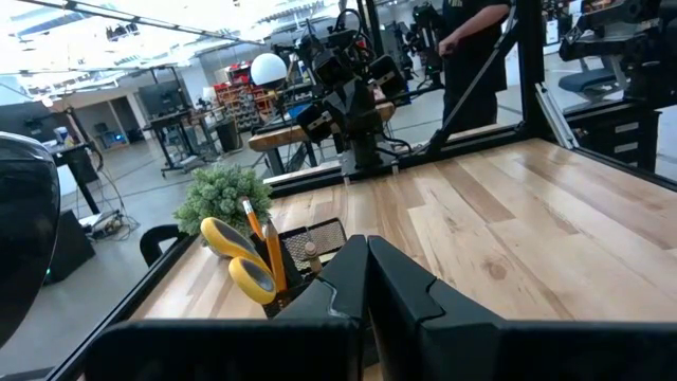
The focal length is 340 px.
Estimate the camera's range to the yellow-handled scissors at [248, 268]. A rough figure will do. The yellow-handled scissors at [248, 268] lies at roughly 216mm from the camera.
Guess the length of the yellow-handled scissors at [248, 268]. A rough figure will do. From one end to the other, the yellow-handled scissors at [248, 268] is roughly 64mm.
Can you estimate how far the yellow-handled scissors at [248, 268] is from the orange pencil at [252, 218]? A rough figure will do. Taking depth into account, the orange pencil at [252, 218] and the yellow-handled scissors at [248, 268] are 139mm apart.
